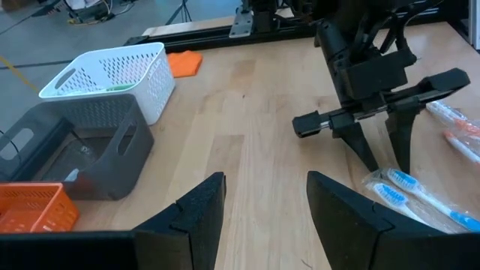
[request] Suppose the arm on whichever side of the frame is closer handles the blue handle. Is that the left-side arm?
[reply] No.
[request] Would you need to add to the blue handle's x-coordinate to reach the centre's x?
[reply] No.
